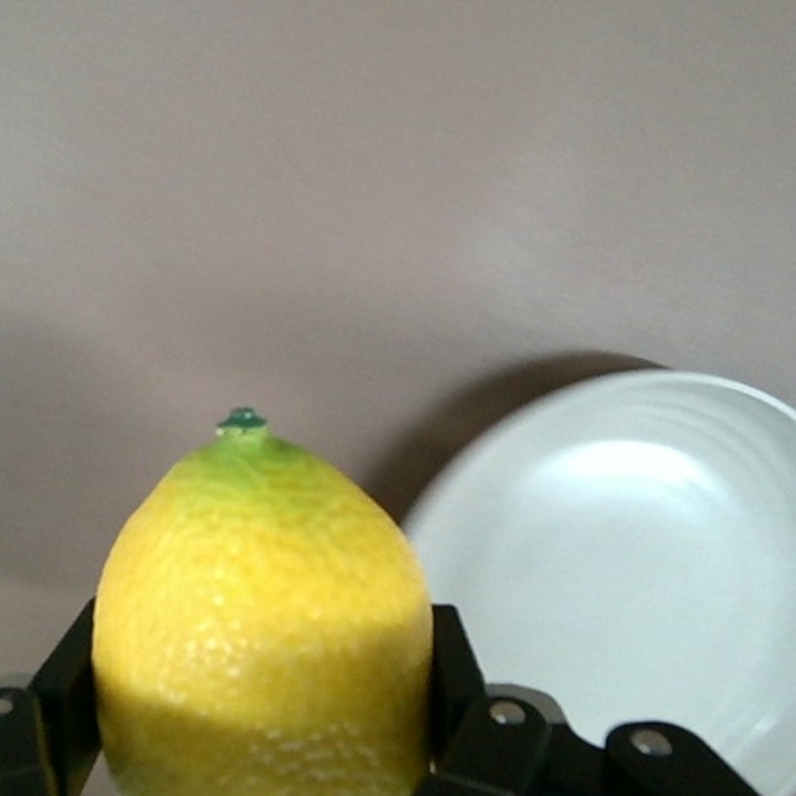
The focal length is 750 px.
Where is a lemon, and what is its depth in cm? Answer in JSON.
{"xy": [264, 599], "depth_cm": 11.6}
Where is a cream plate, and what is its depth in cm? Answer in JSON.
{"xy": [651, 545], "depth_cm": 27.5}
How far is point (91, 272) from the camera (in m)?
0.24
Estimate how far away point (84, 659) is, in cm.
13.7
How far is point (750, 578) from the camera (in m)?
0.28
